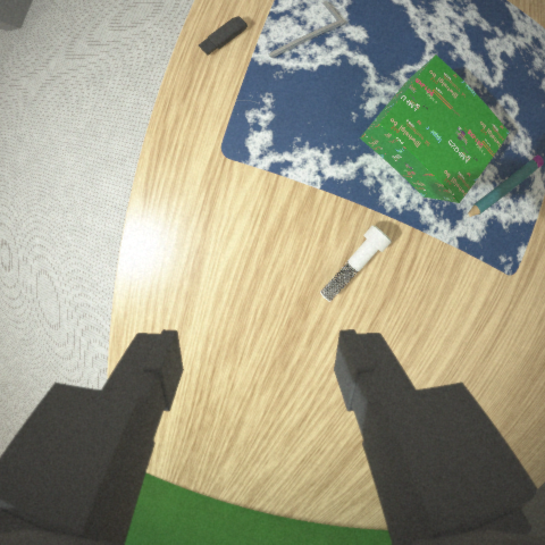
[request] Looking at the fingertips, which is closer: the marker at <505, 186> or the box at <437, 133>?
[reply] the box
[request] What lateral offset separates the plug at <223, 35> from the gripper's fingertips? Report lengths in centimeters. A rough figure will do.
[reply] left: 3 centimetres
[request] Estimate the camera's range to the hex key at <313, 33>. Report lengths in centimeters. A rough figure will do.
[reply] 23 centimetres
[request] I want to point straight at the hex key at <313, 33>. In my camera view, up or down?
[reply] up
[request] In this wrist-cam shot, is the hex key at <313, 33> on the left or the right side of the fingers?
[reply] right
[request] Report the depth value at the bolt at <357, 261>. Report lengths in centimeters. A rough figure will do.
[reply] 28 centimetres
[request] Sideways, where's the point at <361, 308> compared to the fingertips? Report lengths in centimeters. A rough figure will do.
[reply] right: 11 centimetres
